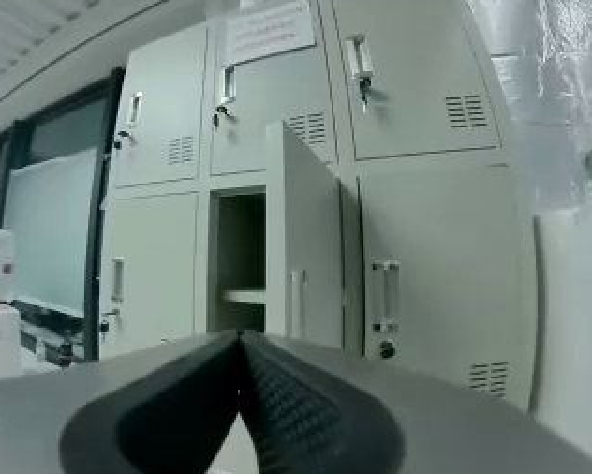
Query: Which is farther from the spot the photo was taken from, pixel (478, 253) or pixel (313, 197)?
Result: Pixel (478, 253).
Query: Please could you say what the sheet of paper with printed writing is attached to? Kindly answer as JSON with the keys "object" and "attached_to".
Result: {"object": "sheet of paper", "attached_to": "upper middle locker door"}
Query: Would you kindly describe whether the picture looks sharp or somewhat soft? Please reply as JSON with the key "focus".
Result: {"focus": "somewhat soft"}
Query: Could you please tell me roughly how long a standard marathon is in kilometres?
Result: A standard marathon is about 42.2 kilometres long.
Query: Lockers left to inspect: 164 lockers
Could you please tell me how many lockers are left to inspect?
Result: There are 164 lockers left to inspect.
Query: Can you tell me which is farther away, pixel (459, 289) or pixel (195, 87)?
Result: Pixel (195, 87).
Query: Which lies at the greater depth: the open door seen at (310, 246) or pixel (429, 113)?
Result: Pixel (429, 113).
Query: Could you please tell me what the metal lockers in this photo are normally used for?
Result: They are normally used for storing belongings securely.
Query: How far into the scene is pixel (124, 223), counting from the camera? No need to be exact.
Result: 0.61 m.
